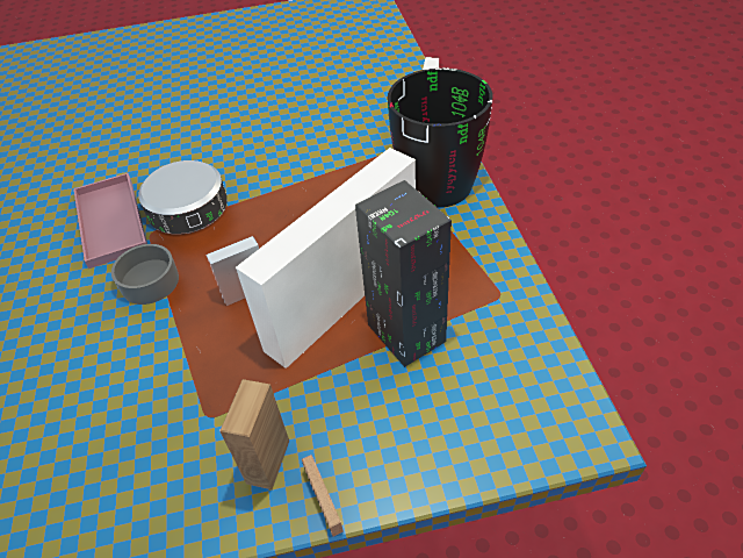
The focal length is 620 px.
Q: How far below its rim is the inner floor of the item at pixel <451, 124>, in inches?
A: ~4.1 inches
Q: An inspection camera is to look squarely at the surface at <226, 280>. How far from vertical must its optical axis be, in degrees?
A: ~90 deg
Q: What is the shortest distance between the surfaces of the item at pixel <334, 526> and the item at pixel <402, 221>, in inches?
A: ~4.3 inches
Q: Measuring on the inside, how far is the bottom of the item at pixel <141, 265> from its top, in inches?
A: ~0.7 inches
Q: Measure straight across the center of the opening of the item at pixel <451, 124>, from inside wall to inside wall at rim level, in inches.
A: ~3.6 inches
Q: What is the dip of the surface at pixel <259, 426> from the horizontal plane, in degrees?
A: ~89 deg
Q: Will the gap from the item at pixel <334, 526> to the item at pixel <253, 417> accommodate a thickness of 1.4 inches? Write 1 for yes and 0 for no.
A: 0
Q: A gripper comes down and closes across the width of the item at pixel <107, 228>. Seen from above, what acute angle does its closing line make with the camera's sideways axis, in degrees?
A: ~19 deg
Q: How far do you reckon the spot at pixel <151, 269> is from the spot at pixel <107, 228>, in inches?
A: ~3.6 inches
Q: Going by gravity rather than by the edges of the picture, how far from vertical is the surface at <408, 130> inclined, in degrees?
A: ~1 deg
